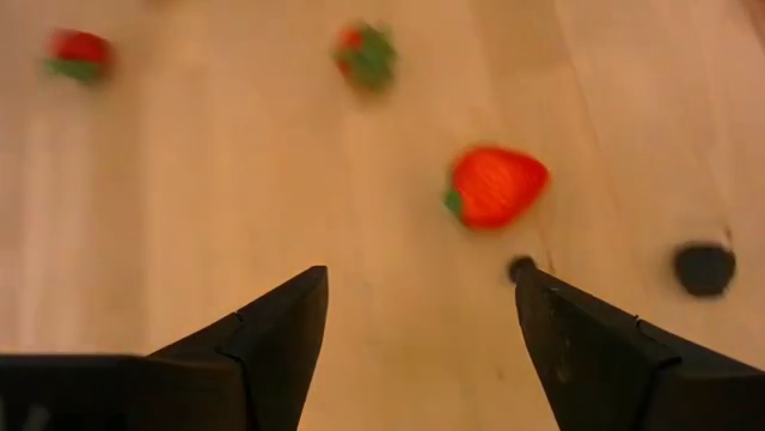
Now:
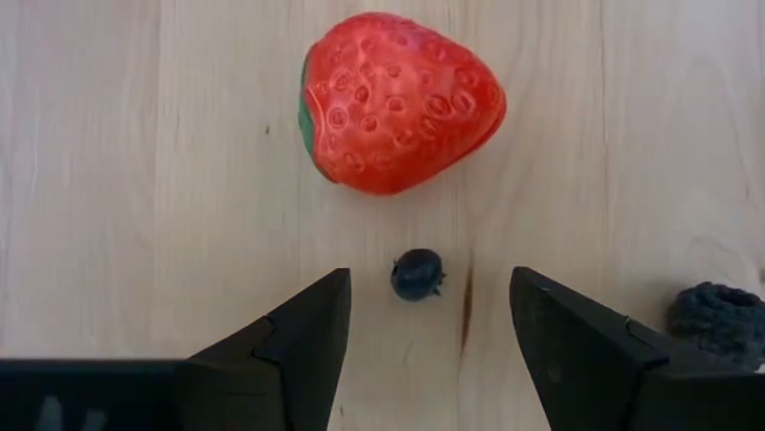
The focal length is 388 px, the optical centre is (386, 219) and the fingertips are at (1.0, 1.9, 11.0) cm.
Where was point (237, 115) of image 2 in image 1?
[404, 205]
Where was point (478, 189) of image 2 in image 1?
[543, 218]
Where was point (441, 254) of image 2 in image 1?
[533, 258]
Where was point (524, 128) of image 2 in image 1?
[561, 179]
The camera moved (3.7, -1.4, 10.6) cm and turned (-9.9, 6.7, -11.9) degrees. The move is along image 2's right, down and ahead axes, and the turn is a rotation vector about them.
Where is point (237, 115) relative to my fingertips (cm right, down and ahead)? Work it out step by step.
Match in image 1: (404, 205)
Lens distortion: small
Without the rotation = (404, 205) rotated by (9.9, -6.7, 11.9) degrees = (368, 137)
Shift in x = 368 - 237 = 131 px
Pixels from centre = 368 - 386 = -18 px
Depth = (focal length * move right - pixels from centre * move ahead) / shift = (388 * 3.7 - (-18) * 10.6) / 131 = (1435.6 - (-190.8)) / 131 = 1626.4 / 131 = 12.4 cm
Right of the camera = (x - centre x) * depth / focal length = (237 - 386) * 12.4 / 388 = -4.8 cm
Down from the camera = (y - centre y) * depth / focal length = (115 - 219) * 12.4 / 388 = -3.3 cm
From the fingertips = (right, down, depth) - fingertips = (-4.8, -3.3, 12.4) - (1.0, 1.9, 11.0) = (-5.8, -5.2, 1.4) cm
Between the fingers? no
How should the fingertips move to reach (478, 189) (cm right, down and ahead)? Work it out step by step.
Match in image 1: (543, 218)
Lens distortion: small, but the parallax is too slight for a reliable depth
Estimated depth: about 12.4 cm
Right of the camera = (x - centre x) * depth / focal length = (478 - 386) * 12.4 / 388 = 2.9 cm
Down from the camera = (y - centre y) * depth / focal length = (189 - 219) * 12.4 / 388 = -1.0 cm
From the fingertips = (right, down, depth) - fingertips = (2.9, -1.0, 12.4) - (1.0, 1.9, 11.0) = (1.9, -2.9, 1.4) cm
Between the fingers? no
